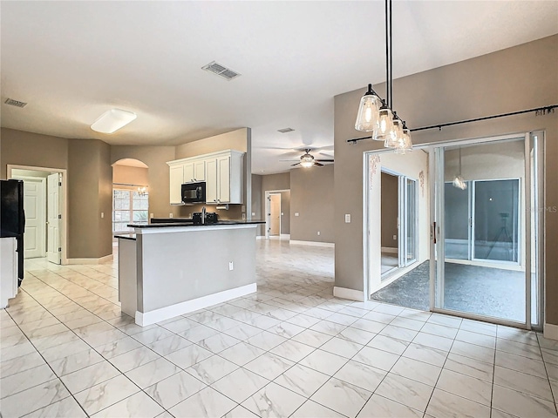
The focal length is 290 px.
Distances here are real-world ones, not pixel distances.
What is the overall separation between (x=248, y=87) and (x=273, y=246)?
710cm

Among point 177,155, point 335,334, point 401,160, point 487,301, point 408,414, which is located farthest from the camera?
point 177,155

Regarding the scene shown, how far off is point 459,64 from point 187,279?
3.95 m

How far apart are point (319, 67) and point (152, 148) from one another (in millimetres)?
5302

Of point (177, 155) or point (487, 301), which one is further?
point (177, 155)

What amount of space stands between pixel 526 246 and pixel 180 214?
21.1 ft

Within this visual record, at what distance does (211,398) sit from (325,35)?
306cm

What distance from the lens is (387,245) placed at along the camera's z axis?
8734 millimetres

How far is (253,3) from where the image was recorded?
7.47 feet

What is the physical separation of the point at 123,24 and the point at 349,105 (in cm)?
274

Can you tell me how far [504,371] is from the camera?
7.25 feet

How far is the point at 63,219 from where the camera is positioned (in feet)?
21.2

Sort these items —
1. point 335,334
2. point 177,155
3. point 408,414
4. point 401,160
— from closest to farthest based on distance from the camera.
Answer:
point 408,414 → point 335,334 → point 401,160 → point 177,155

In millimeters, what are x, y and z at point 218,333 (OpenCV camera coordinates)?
(-598, 1235, 2898)

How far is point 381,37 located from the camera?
2.73 m

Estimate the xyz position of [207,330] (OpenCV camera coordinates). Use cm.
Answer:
(-72, 124, 299)

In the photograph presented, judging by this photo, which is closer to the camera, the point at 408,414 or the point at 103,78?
the point at 408,414

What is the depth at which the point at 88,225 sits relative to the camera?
662cm

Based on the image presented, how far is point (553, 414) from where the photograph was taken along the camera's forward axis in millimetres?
1752

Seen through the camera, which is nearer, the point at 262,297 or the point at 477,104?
the point at 477,104

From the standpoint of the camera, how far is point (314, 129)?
591 cm

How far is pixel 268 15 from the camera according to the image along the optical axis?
2.42 metres

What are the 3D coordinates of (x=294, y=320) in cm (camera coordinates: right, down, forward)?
(17, 123, 326)
